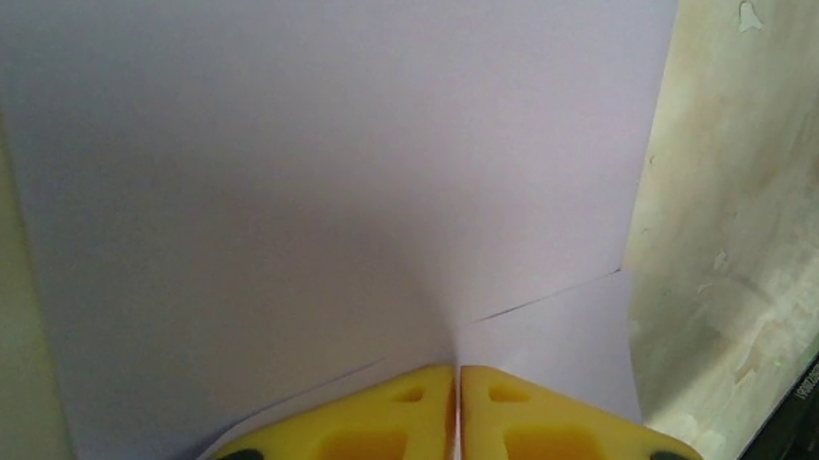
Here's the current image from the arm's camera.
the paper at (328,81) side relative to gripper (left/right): left
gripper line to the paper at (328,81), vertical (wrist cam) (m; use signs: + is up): 0.055
